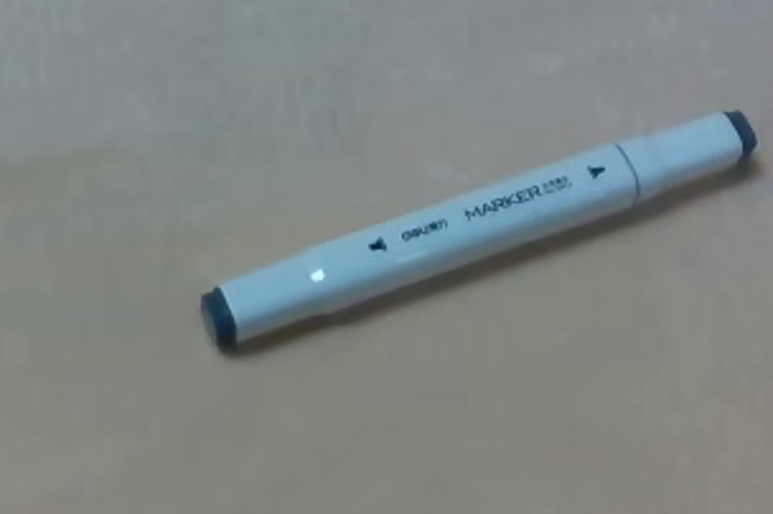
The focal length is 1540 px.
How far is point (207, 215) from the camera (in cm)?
38.8
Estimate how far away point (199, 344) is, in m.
0.370
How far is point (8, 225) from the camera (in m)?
0.384
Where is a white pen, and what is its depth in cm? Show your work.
Position in the image: (390, 255)
Edges: (207, 321), (752, 129)
Size in the image = √((752 - 207)² + (321 - 129)²) = 578 px
Physical size ≈ 15.0 cm
Depth = focal length × physical size / size in the image = 1540 × 15.0 / 578 = 40.0 cm
